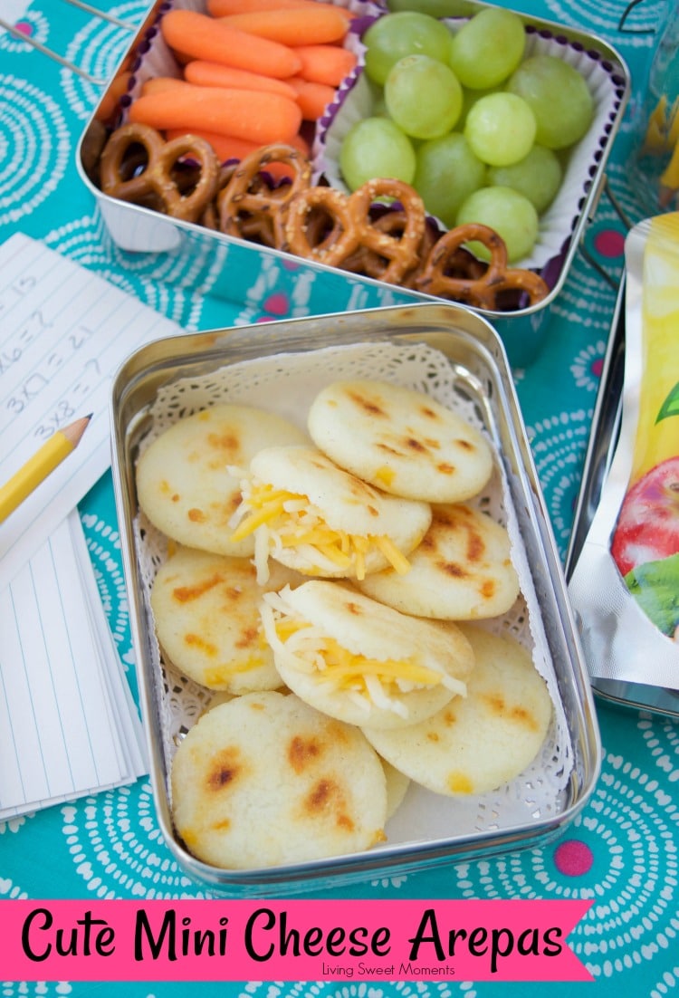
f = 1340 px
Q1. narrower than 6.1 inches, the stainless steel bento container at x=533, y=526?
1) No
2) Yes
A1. 2

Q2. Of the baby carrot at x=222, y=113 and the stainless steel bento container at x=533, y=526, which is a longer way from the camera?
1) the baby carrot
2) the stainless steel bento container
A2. 1

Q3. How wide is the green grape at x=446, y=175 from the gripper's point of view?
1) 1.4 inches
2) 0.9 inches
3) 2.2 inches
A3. 2

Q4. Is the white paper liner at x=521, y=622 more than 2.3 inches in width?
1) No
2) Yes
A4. 2

